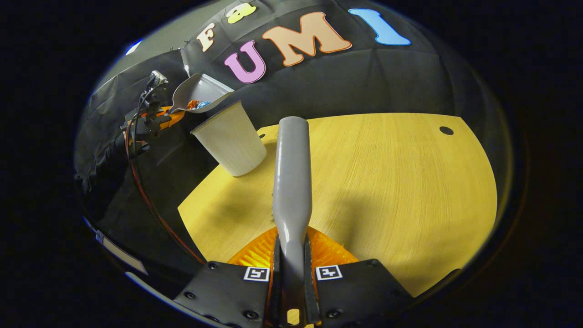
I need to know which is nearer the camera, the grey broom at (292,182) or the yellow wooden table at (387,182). the grey broom
